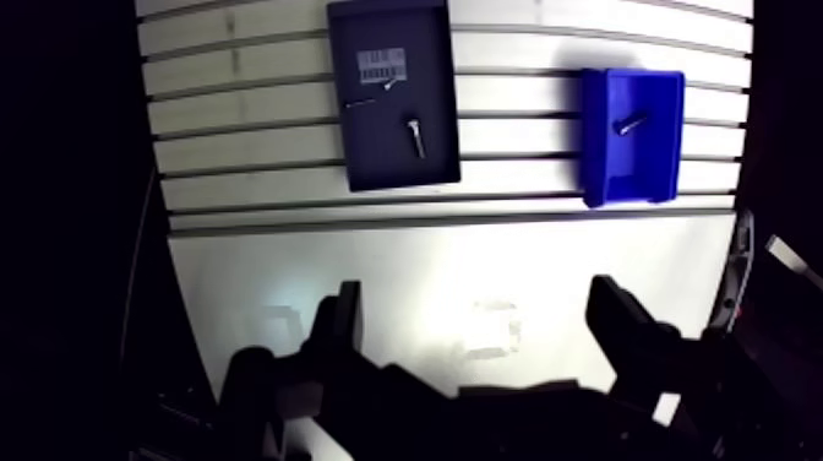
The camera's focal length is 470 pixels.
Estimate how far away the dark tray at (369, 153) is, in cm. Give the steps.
Physical size ≈ 12.9 cm
Opposite edges: (337, 97), (454, 86)
Size in pixels = √((454 − 337)² + (97 − 86)²) = 118 px
Depth = focal length × physical size ÷ size in pixels = 470 × 12.9 ÷ 118 = 51.4 cm
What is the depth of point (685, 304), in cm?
61.1
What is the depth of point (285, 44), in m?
0.481
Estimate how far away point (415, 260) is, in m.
0.578
